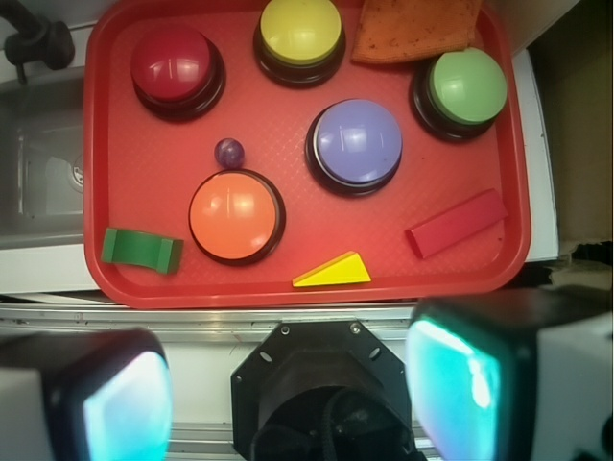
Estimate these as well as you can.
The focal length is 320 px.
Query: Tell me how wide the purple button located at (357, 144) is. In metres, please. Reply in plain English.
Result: The true width of the purple button located at (357, 144) is 0.075 m.
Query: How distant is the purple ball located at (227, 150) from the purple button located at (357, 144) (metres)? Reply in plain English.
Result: The real-world distance between the purple button located at (357, 144) and the purple ball is approximately 0.108 m.
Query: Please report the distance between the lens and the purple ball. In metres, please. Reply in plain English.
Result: The purple ball sits 0.267 m from the camera.
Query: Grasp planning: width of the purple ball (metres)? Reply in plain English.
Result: The purple ball is roughly 0.024 m across.
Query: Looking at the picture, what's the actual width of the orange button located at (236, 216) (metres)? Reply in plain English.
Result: From the image, the width of the orange button located at (236, 216) is estimated at 0.078 m.
